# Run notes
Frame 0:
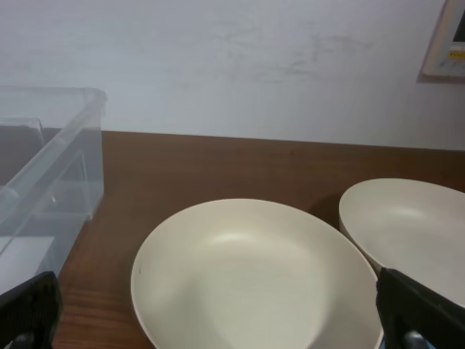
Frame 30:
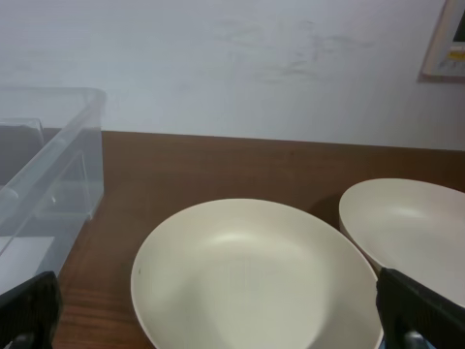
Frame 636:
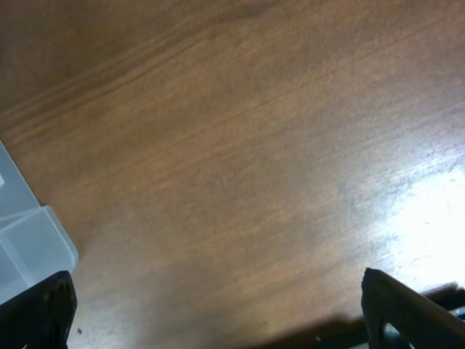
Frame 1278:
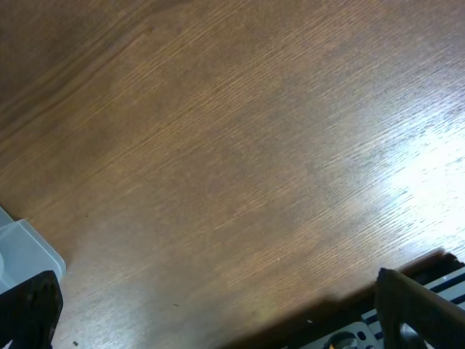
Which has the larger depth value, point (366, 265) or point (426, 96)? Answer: point (366, 265)
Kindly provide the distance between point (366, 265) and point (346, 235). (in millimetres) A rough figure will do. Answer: 38
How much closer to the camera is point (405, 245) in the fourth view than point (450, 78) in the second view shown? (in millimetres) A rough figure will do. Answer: 260
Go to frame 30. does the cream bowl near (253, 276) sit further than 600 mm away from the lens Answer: Nope
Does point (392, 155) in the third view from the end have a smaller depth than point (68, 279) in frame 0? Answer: Nope
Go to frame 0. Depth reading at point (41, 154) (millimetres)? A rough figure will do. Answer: 228
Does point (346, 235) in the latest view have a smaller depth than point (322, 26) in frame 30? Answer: Yep
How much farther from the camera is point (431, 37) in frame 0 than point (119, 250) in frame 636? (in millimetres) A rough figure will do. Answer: 211
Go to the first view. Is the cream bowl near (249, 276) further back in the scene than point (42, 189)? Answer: Yep
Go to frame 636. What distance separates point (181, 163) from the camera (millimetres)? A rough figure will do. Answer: 307
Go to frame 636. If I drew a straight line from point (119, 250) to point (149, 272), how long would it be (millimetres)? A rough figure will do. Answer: 40
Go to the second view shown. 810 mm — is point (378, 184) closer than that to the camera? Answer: Yep
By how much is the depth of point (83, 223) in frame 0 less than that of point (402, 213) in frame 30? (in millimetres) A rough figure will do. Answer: 60
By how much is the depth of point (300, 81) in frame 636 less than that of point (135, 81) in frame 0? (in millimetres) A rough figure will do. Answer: 288
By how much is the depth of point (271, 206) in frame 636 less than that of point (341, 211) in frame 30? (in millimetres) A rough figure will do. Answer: 51
